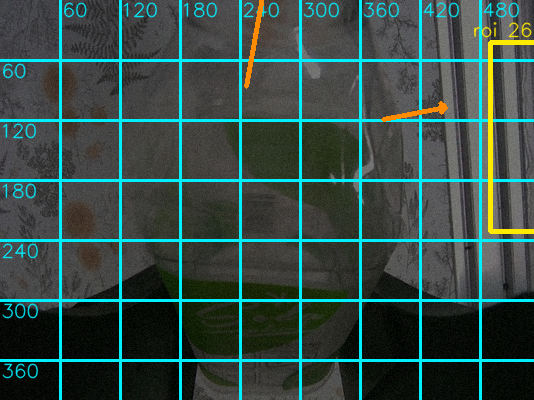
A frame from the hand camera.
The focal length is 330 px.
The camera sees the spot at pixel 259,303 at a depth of 2.9 inches.
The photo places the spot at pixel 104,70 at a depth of 13.1 inches.
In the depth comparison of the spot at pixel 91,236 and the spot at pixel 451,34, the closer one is the spot at pixel 451,34.
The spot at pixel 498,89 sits 10.8 inches from the camera.
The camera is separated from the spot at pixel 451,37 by 10.9 inches.
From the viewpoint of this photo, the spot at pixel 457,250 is 11.7 inches away.
